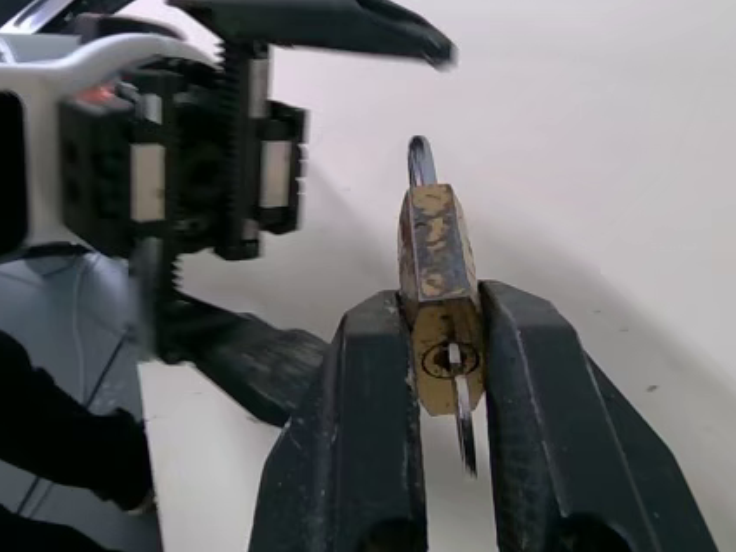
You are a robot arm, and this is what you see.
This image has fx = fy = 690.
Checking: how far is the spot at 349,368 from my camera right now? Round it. 7 centimeters
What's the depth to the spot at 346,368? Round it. 7 centimeters
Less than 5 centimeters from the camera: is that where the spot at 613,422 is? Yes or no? no
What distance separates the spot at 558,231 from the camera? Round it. 24 centimeters
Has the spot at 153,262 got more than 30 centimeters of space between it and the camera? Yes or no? no
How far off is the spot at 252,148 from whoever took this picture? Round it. 17 centimeters
